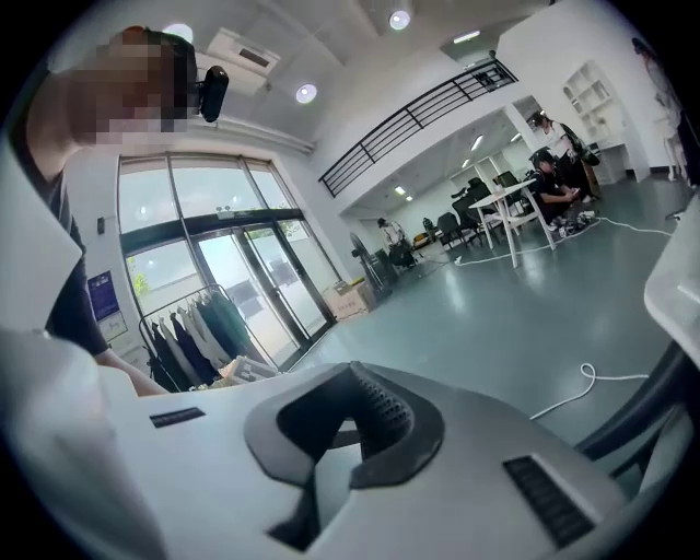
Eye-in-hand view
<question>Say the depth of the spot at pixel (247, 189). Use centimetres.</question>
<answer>280.3cm or so.</answer>
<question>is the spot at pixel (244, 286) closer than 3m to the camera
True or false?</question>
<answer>True.</answer>
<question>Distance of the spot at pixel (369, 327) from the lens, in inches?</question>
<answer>I'd say 87.8in.</answer>
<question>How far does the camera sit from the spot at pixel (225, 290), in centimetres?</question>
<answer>It's about 193.0cm away.</answer>
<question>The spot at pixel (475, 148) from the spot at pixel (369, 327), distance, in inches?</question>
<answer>Straight line: 258.7in.</answer>
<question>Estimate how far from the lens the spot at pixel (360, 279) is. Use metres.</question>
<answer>It's 3.349m away.</answer>
